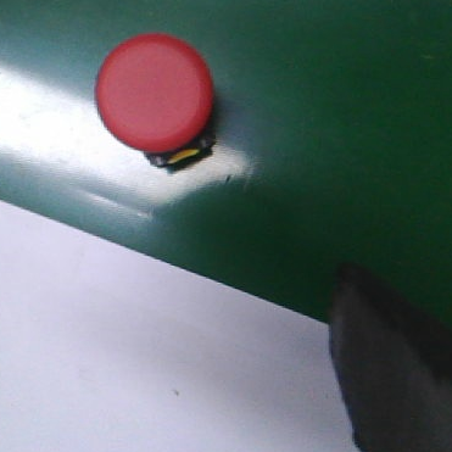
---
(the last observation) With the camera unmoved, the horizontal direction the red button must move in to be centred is right.
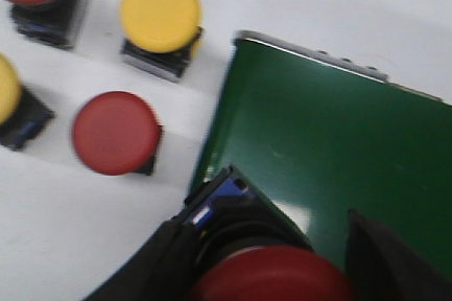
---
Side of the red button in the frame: left.
